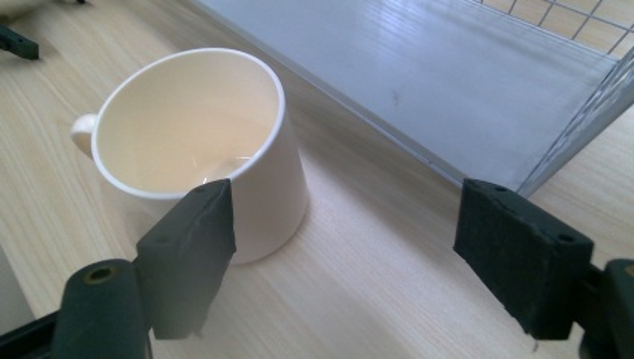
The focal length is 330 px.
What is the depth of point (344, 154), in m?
0.227
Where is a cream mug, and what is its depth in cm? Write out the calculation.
Pixel: (187, 129)
Edges: (149, 66), (265, 255)
Apparent span = √((265 − 149)² + (255 − 66)²) = 222 px
Real span ≈ 11.4 cm
Distance = focal length × real span ÷ apparent span = 330 × 11.4 ÷ 222 = 16.9 cm
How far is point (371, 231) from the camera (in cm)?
19.8
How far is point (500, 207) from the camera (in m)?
0.080
